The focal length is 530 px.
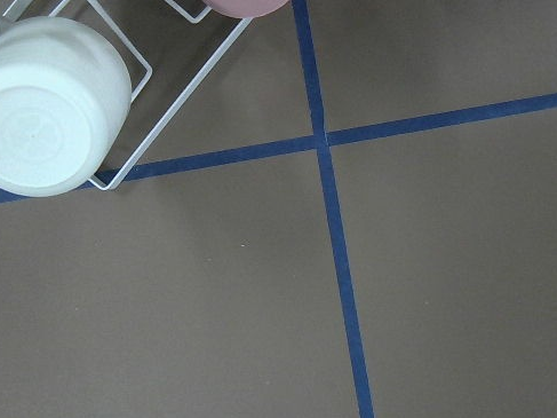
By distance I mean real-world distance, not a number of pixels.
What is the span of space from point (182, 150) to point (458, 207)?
0.193m

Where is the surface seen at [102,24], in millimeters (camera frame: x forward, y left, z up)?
(361, 119, 125)

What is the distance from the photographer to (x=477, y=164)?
0.359 meters

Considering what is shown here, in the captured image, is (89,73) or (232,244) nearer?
(89,73)

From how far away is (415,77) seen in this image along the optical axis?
0.358 meters

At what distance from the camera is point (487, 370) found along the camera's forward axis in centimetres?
36.8

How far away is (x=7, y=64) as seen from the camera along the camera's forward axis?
209mm

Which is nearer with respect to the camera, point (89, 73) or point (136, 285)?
point (89, 73)

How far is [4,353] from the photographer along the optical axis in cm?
38.1

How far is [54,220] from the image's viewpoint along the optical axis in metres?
0.373

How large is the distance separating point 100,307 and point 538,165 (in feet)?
1.041

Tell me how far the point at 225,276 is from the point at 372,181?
0.395ft

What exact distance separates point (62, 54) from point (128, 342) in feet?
0.719

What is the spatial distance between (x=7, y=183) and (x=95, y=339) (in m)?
0.186

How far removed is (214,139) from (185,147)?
0.020 meters

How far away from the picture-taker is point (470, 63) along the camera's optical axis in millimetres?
355

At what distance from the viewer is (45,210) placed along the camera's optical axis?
1.224 ft

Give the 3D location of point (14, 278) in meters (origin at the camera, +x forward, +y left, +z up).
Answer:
(0.377, 0.183, -0.048)

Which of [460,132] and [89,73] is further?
[460,132]

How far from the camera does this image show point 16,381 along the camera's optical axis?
0.382 metres

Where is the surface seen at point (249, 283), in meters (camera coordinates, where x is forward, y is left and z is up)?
(0.371, 0.020, -0.051)
